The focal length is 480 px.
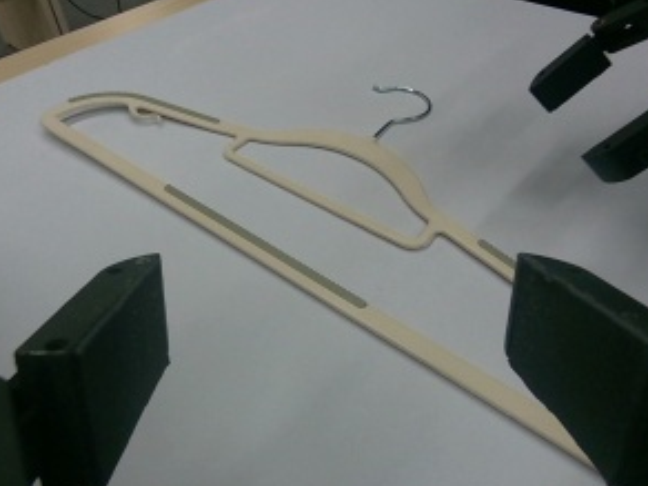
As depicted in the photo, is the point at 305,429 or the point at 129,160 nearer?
the point at 305,429

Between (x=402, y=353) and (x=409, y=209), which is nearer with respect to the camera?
(x=402, y=353)

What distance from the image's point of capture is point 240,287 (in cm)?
25.2

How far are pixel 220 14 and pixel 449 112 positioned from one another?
268 mm

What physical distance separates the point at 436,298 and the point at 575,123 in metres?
0.217

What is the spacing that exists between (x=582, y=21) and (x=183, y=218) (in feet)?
1.543

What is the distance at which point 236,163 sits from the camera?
0.323m

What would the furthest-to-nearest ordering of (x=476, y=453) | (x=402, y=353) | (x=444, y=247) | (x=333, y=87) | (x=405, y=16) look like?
(x=405, y=16)
(x=333, y=87)
(x=444, y=247)
(x=402, y=353)
(x=476, y=453)

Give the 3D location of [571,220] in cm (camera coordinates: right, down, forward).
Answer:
(14.9, -1.3, 29.8)

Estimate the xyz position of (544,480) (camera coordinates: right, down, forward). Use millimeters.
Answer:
(86, 93, 192)

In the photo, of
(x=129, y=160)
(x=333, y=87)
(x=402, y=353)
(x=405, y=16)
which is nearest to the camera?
(x=402, y=353)

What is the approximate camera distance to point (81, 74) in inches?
15.67

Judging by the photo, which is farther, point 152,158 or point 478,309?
point 152,158

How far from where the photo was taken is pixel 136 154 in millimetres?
327

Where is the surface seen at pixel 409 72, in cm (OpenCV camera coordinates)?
(7.3, -14.8, 42.1)

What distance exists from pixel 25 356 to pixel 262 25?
47.5 centimetres

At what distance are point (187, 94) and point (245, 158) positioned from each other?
101mm

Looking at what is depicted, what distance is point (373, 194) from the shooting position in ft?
1.008

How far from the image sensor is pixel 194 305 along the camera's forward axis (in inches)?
9.52

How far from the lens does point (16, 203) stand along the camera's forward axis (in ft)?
0.950

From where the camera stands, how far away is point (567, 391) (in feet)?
0.275

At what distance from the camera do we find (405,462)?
193 mm

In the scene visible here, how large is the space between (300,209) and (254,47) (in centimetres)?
22.3
